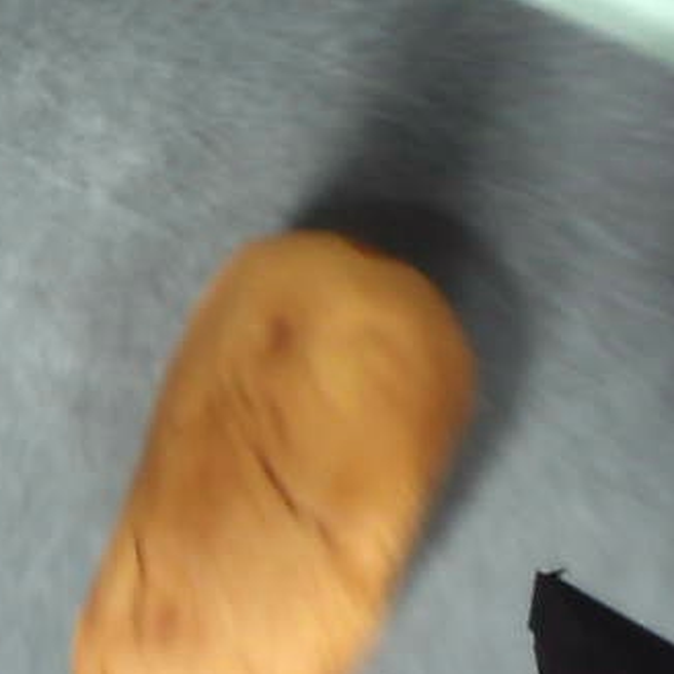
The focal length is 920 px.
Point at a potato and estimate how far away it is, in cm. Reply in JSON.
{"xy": [315, 405], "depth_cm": 13.3}
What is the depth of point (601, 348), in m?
0.16
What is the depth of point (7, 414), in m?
0.20
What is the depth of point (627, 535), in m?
0.17
